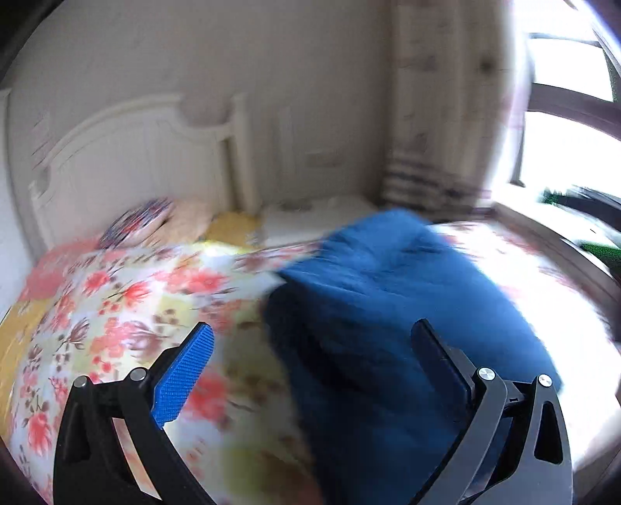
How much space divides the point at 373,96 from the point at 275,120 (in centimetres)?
50.3

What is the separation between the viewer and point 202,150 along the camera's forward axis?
3.043ft

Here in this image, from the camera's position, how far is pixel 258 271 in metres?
0.427

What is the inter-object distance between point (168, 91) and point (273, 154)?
62.3 centimetres

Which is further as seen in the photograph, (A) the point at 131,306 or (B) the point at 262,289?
(B) the point at 262,289

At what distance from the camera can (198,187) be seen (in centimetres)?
100.4

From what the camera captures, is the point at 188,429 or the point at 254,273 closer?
the point at 188,429

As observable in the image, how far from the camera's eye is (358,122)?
1.035 metres

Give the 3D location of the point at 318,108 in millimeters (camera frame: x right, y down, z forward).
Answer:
(29, -690, 967)

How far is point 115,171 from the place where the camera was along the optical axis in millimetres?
831

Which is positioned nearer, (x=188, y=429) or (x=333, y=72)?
(x=188, y=429)

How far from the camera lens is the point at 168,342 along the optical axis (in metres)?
0.263

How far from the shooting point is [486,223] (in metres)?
0.570

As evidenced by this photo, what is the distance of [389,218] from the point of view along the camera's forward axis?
0.305 metres

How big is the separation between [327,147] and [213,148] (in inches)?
21.25

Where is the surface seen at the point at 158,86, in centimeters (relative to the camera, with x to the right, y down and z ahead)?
(-71.3, -78.9, 72.0)

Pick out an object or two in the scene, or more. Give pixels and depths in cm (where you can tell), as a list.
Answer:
- bright window (562, 136)
- white headboard (136, 155): 83.4 cm
- floral cover (128, 295): 29.2 cm
- large blue garment (380, 311)

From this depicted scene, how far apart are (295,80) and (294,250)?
0.882m
